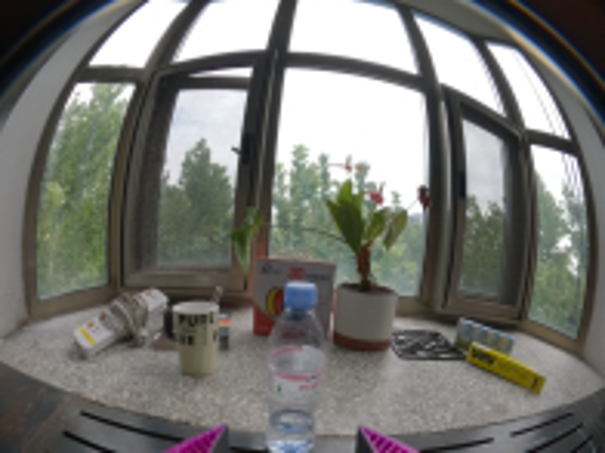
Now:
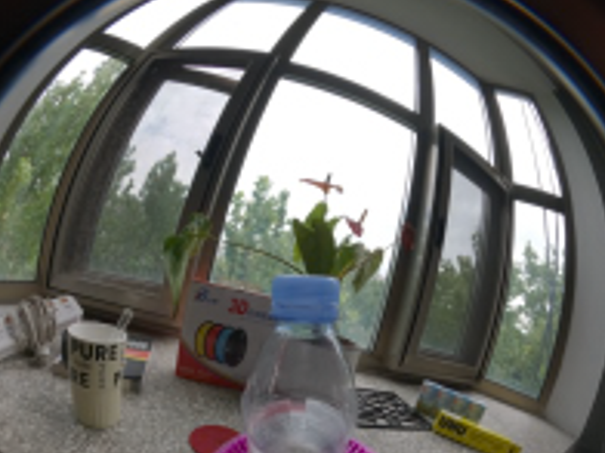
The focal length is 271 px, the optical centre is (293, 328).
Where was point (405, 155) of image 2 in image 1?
[419, 116]
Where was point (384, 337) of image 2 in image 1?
[428, 284]
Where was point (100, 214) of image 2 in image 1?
[159, 217]
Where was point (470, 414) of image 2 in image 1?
[501, 347]
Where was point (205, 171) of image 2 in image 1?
[245, 166]
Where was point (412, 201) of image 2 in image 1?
[432, 158]
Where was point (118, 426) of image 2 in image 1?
[216, 372]
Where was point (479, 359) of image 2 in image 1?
[519, 300]
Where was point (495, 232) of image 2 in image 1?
[517, 177]
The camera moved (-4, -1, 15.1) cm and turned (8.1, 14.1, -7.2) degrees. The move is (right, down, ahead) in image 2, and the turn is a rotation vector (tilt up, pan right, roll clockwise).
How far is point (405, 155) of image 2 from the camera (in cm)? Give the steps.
Match in image 1: (419, 116)
Lens distortion: too large to triangulate
Depth ≈ 88.6 cm
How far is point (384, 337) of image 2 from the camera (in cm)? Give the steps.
Match in image 1: (428, 284)
Lens distortion: too large to triangulate
Depth ≈ 98.3 cm
